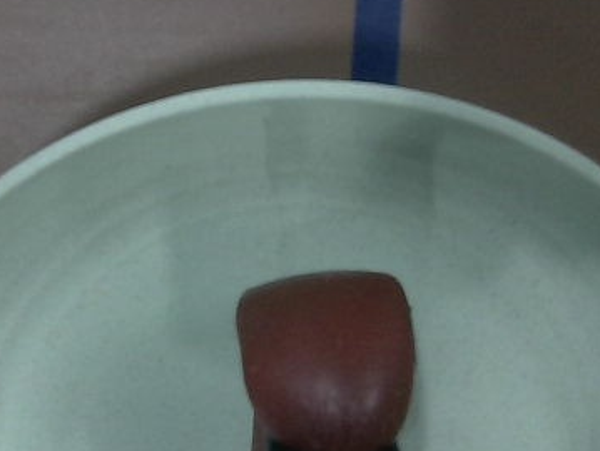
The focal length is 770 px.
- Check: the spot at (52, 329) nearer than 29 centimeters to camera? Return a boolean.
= true
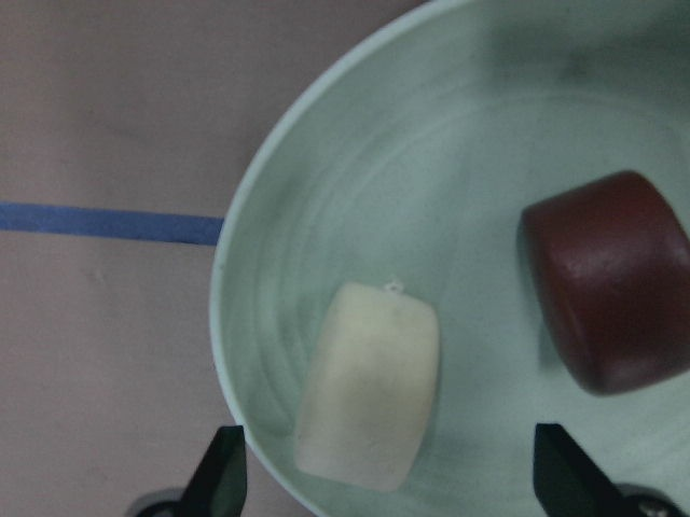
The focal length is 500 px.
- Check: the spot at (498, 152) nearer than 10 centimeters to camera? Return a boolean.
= false
